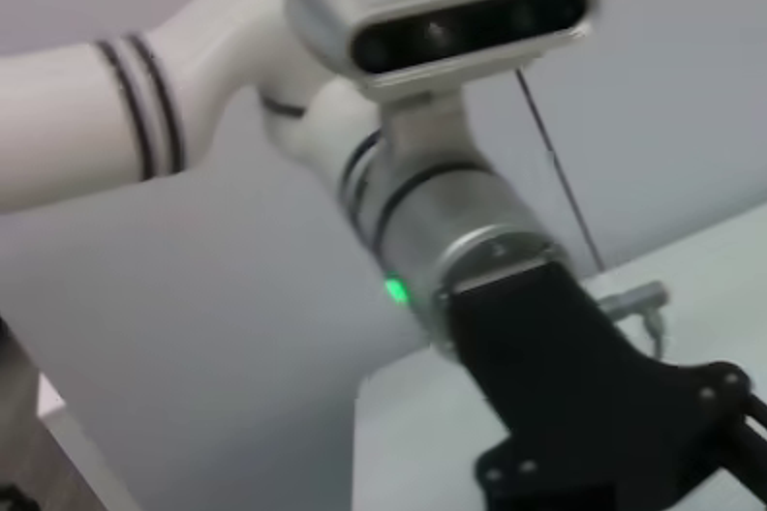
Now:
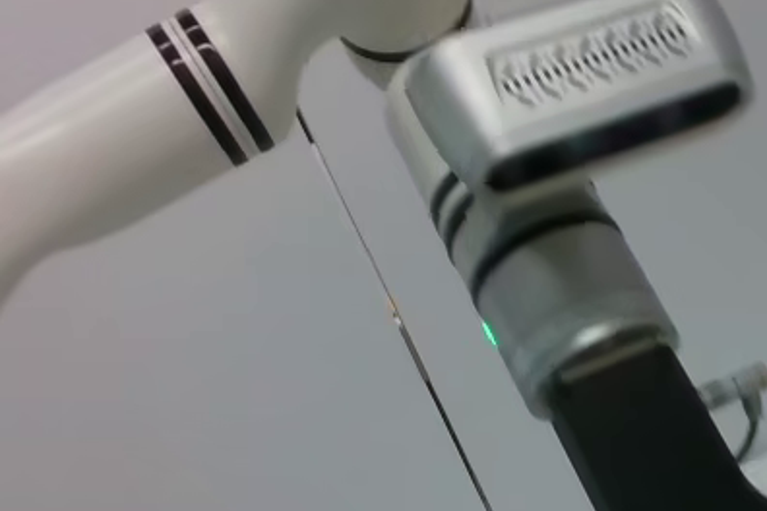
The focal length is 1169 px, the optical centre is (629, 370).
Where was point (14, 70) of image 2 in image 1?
out of view
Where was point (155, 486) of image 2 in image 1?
[225, 152]
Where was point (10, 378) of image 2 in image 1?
[64, 27]
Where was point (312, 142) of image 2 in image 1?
out of view
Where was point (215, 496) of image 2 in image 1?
[287, 166]
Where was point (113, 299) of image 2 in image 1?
out of view
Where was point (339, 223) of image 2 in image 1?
out of view
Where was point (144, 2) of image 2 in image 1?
out of view
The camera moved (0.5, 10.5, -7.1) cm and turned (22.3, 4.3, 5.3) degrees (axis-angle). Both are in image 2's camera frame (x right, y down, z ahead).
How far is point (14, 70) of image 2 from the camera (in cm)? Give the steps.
Same point in image 1: out of view, so can't triangulate
Depth ≈ 78.1 cm
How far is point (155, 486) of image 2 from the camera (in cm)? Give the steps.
Same point in image 1: (225, 152)
Lens distortion: small
Corrected for the turn = (225, 152) rotated by (-22.3, -4.3, -5.3) degrees = (121, 657)
Disparity in y = 657 - 486 = 171 px
Pixels from centre = 657 - 370 = 287 px
Depth = (focal length * move down - pixels from centre * move ahead) / disparity = (1169 * 10.5 - 287 * (-7.1)) / 171 = (12274.5 - (-2037.7)) / 171 = 14312.2 / 171 = 83.7 cm
